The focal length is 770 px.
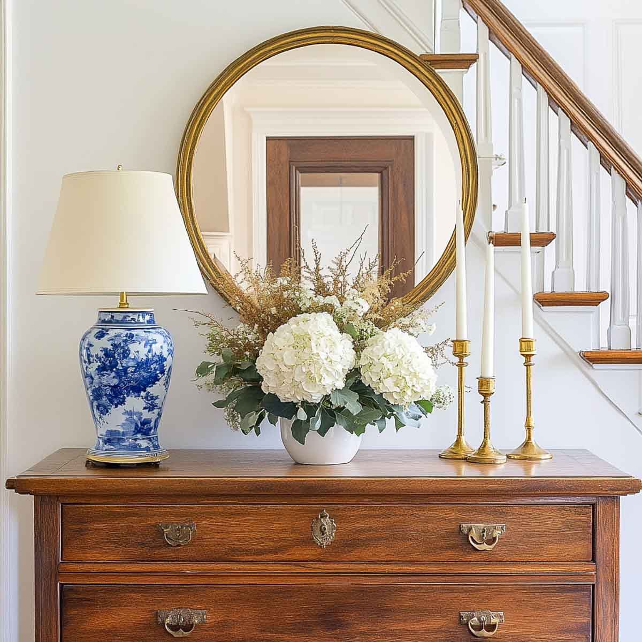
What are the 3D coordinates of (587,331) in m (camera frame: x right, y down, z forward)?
(0.70, 0.03, 2.01)

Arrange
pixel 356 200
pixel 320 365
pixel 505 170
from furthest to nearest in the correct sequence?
pixel 505 170, pixel 356 200, pixel 320 365

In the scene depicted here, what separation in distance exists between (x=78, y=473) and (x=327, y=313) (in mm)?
616

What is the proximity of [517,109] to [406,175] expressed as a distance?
0.36 metres

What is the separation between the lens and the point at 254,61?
197cm

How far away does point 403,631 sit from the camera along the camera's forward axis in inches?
60.8

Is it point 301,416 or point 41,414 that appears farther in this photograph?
point 41,414

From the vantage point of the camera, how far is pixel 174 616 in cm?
154

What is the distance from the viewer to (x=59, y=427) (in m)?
2.00

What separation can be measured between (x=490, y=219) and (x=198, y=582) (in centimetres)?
115

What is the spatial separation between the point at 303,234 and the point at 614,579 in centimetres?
107

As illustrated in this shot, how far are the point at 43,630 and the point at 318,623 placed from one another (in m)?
0.56

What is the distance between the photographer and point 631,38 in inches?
115

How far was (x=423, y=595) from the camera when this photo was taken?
155 centimetres

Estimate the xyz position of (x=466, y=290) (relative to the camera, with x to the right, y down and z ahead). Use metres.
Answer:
(0.39, -0.08, 2.03)

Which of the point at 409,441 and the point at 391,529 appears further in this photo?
the point at 409,441

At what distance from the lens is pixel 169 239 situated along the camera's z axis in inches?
62.5

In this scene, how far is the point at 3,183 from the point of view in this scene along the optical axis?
197cm

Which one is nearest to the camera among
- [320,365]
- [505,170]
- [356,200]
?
[320,365]

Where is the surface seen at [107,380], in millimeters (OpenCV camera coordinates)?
(-450, 125, 1614)

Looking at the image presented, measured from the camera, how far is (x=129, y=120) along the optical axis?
2.00 meters

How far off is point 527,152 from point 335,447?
1.75 metres

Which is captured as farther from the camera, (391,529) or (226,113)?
(226,113)
